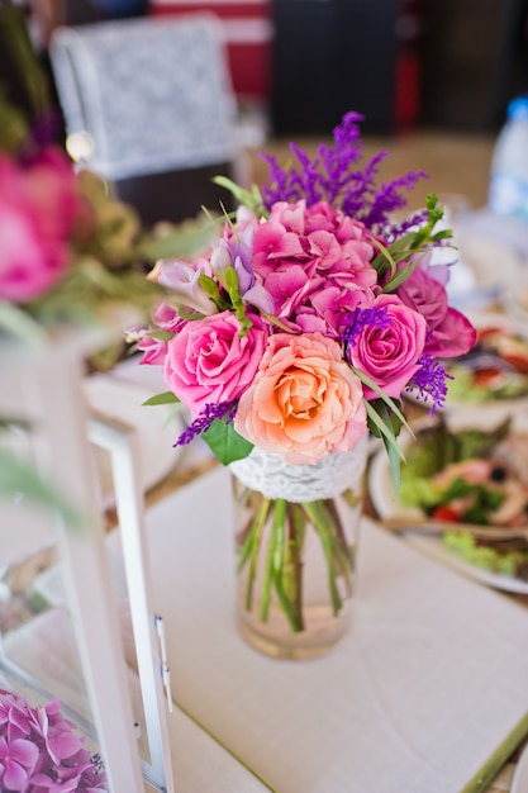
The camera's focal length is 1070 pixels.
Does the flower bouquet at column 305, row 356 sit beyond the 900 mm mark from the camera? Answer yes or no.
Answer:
no
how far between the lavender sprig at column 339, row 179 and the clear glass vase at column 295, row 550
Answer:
236 mm
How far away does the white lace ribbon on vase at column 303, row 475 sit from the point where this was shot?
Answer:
652 mm
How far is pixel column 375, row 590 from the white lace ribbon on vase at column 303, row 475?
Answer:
176 mm
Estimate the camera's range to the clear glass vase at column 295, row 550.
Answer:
687 mm
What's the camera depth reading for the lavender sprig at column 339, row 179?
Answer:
667 mm
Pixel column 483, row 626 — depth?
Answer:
753 mm
